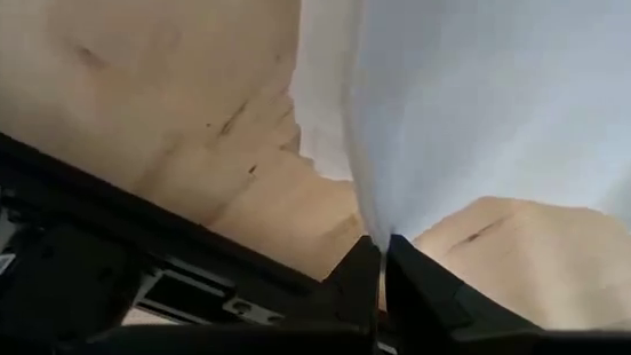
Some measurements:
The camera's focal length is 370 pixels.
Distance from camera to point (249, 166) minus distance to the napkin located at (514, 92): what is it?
About 35mm further away.

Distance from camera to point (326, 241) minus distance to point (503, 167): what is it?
About 43mm further away.

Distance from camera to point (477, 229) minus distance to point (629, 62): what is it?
About 55mm further away.

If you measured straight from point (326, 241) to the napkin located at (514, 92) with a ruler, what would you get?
About 106mm.

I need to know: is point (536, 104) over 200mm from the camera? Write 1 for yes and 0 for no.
0

